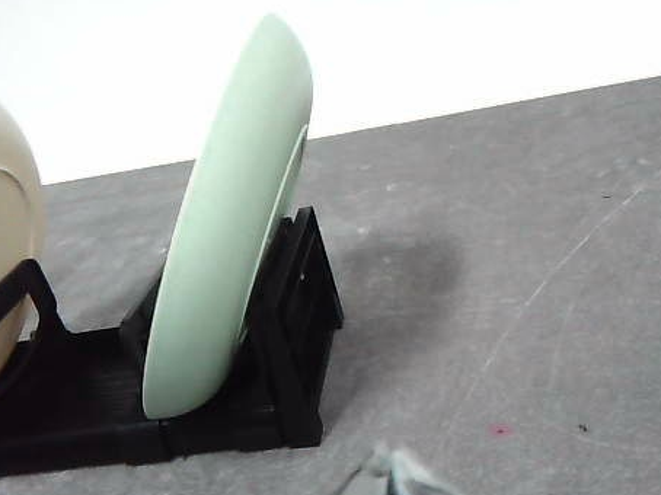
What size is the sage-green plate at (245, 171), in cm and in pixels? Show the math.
Real size ~ 17.4 cm
Edges: (167, 416), (290, 31)
Apparent size = sqrt((290 - 167)**2 + (416 - 31)**2) = 404 px
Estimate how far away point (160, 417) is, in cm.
29.4
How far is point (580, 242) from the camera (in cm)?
43.9
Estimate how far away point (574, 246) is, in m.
0.435
